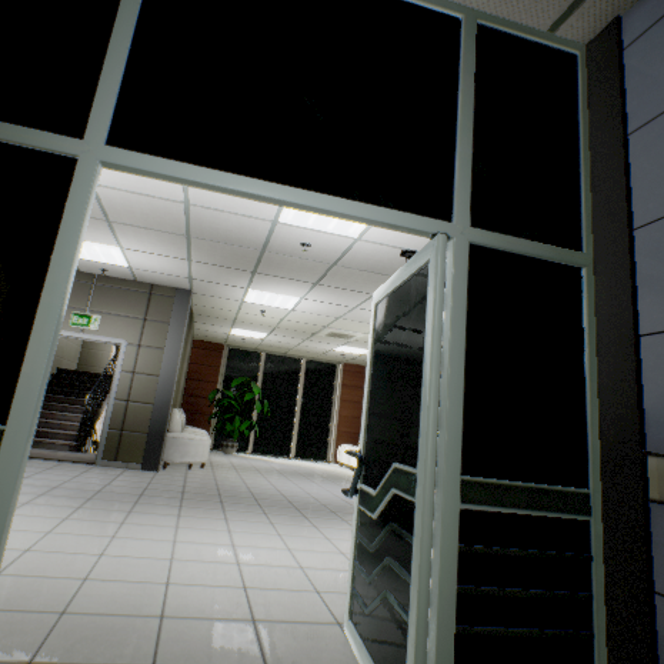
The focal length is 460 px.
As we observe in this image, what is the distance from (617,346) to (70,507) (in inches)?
193

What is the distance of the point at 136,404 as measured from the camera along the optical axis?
791 centimetres

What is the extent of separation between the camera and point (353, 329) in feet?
34.0

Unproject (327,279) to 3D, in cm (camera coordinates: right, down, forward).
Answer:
(-9, -83, 702)

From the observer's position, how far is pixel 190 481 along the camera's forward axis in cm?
723

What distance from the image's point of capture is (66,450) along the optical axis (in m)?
8.96

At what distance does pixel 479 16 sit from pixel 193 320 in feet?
33.3

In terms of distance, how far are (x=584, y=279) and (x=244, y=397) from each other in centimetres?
1185

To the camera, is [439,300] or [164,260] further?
[164,260]

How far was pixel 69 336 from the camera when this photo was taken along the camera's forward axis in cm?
781

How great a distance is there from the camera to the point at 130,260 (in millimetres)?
7092

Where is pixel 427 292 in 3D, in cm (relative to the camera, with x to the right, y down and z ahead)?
(42, -18, 207)

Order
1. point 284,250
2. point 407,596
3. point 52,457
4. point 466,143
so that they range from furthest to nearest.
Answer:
point 52,457 → point 284,250 → point 466,143 → point 407,596

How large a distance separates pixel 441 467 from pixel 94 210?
5178 mm

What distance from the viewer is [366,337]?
36.6 ft

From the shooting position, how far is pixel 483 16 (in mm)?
2372

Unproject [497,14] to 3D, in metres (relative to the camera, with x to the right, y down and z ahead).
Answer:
(0.86, -1.68, 2.39)

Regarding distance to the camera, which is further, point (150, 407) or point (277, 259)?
point (150, 407)

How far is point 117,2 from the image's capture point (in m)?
1.85

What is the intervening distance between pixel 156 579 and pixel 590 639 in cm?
245

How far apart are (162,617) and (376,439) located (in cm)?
150

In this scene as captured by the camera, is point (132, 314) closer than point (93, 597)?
No

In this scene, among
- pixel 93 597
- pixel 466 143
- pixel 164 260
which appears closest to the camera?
pixel 466 143
